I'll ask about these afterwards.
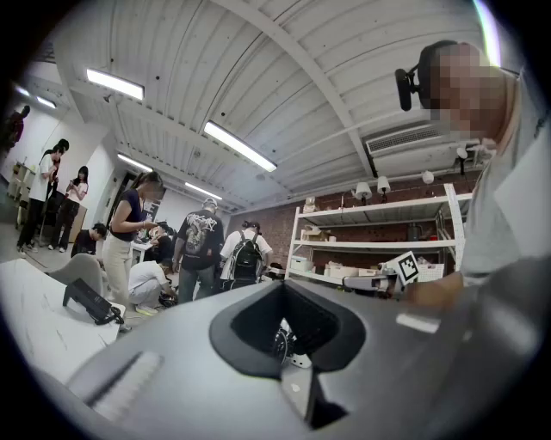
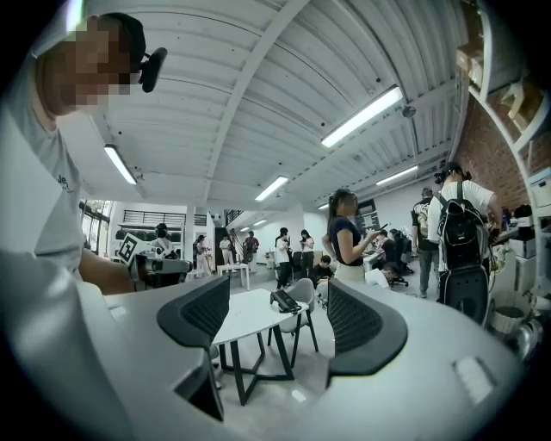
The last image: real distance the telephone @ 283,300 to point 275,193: 3.49 metres
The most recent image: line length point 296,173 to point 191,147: 2.32 metres
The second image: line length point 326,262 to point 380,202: 3.91 metres
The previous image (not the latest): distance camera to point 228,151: 2.31 metres
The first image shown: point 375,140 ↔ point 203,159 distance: 3.32 metres
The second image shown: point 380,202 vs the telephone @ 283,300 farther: point 380,202
